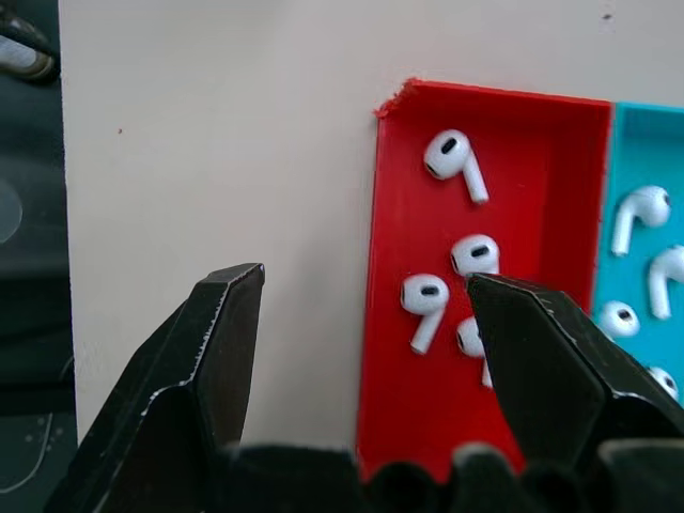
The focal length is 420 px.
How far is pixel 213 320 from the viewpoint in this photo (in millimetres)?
69

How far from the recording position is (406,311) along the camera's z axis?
167 millimetres

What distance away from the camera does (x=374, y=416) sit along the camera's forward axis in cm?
16.8

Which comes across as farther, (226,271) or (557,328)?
(226,271)

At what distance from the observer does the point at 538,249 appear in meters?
0.17

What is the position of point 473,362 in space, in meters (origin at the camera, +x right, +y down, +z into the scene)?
(0.056, 0.043, 0.171)

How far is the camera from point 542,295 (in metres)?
0.08

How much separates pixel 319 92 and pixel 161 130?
60 millimetres

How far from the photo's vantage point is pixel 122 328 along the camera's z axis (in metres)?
0.16

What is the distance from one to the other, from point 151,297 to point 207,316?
102 mm

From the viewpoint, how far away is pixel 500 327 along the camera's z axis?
0.09 metres

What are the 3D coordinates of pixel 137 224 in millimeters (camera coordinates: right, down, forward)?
(-74, -11, 156)

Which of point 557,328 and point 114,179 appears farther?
point 114,179

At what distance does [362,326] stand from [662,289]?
0.13m

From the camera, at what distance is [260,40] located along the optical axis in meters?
0.16

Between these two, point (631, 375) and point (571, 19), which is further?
point (571, 19)

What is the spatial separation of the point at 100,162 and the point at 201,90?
0.05 meters

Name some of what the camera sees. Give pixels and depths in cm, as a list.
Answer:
- red tray (534,140): 16.4 cm
- earbuds (424,309): 16.0 cm
